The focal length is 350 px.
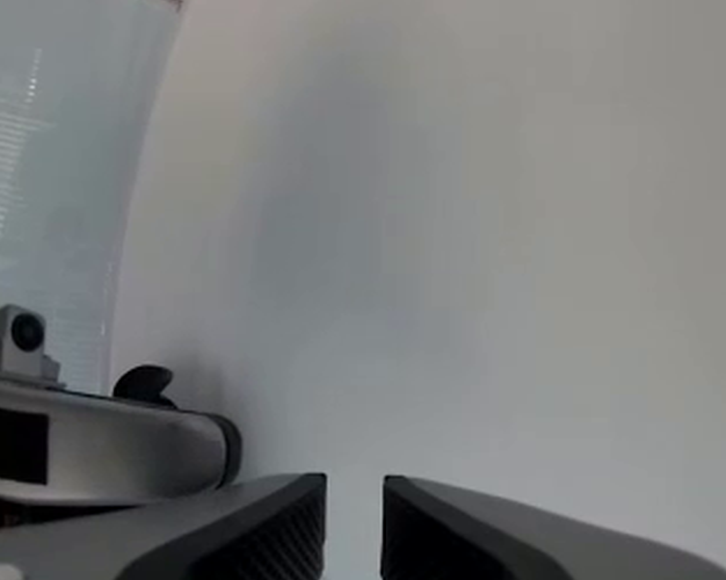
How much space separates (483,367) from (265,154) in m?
0.784

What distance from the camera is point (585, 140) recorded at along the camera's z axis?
0.974 feet

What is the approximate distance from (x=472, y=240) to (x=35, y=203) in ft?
3.956

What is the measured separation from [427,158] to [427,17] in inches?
10.26

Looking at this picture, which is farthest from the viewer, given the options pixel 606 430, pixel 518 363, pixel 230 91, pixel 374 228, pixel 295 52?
pixel 230 91

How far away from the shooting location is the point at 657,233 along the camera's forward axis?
24.4 cm

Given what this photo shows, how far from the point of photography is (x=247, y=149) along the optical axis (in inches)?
38.95

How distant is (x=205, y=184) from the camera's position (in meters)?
1.167

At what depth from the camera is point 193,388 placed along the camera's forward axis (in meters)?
1.107

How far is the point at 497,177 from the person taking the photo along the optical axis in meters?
0.372

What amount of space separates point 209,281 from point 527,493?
1033 millimetres

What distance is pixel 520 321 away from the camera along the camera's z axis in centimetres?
33.5

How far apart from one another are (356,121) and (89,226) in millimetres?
913

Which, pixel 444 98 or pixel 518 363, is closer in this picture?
pixel 518 363

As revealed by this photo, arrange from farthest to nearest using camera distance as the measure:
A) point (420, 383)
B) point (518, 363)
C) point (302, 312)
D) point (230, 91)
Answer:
point (230, 91) → point (302, 312) → point (420, 383) → point (518, 363)

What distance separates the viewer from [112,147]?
966 mm

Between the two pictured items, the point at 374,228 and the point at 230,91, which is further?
the point at 230,91

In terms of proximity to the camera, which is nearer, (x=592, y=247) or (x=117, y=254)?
(x=592, y=247)

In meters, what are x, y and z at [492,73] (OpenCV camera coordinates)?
(0.160, -0.269, 0.384)

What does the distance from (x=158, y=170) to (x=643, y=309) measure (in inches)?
51.21

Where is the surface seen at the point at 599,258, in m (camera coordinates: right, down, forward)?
(0.212, -0.030, 0.282)

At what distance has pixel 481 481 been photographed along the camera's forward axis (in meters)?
0.342

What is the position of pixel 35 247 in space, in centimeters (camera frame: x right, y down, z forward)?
(-97.8, -14.1, 81.6)
